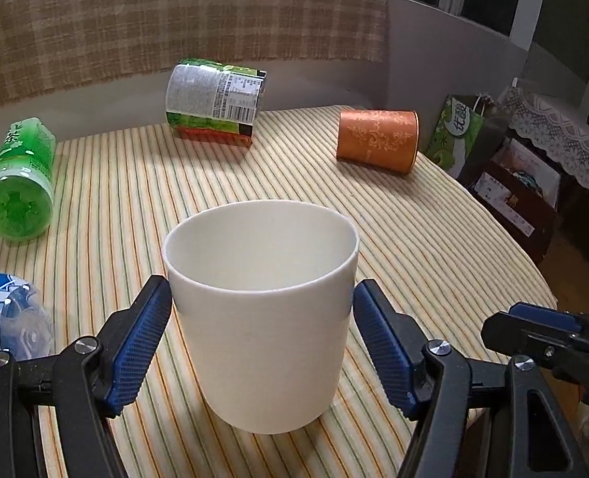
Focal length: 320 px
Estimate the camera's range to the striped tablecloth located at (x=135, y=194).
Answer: About 25.4 centimeters from the camera.
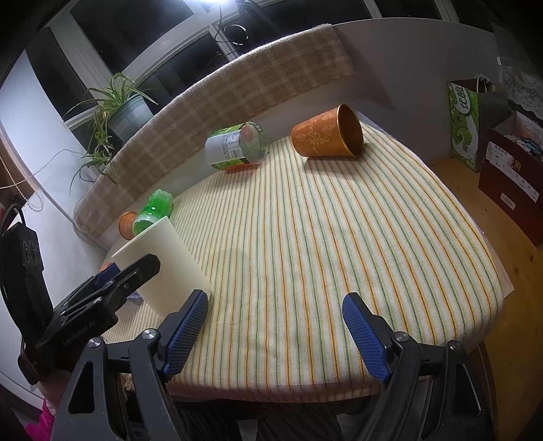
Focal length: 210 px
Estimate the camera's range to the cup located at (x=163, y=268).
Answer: About 16.8 centimeters from the camera.
